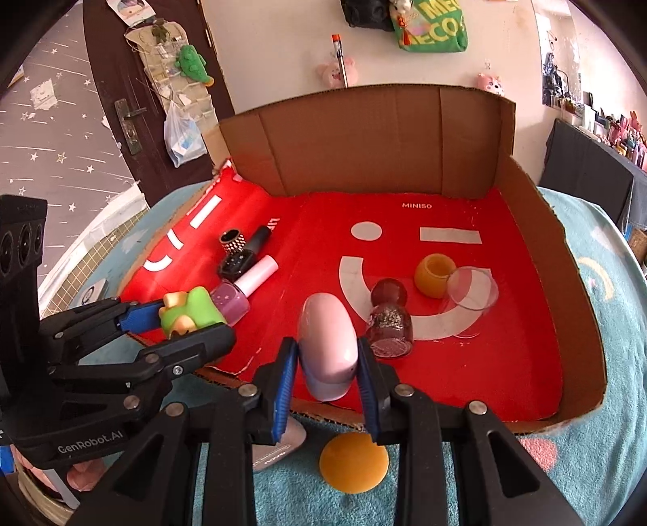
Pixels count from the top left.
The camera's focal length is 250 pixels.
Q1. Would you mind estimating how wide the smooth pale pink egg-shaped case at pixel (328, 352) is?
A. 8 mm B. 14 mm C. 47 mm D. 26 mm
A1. D

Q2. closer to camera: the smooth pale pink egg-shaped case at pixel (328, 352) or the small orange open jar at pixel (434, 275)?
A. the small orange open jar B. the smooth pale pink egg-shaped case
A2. B

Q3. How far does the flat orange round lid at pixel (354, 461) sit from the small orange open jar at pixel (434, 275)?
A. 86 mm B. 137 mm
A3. B

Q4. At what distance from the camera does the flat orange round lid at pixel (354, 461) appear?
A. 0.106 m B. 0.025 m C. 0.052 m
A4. A

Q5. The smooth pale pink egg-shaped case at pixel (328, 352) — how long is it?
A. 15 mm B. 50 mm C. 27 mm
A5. B

